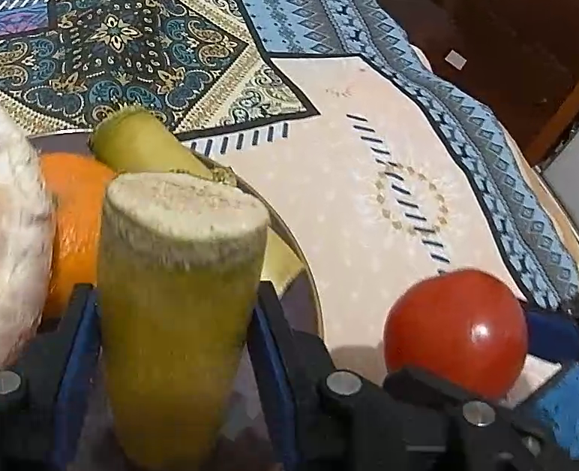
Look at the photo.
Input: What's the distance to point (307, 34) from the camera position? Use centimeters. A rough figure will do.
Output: roughly 37 centimeters
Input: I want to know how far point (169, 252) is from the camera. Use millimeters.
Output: roughly 85 millimeters
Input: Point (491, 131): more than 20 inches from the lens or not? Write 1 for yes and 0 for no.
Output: 0
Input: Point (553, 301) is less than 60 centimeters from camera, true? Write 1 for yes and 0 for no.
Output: 1
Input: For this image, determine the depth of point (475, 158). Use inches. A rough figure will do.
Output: roughly 13 inches
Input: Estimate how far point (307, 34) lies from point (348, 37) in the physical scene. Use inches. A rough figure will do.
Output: roughly 2 inches
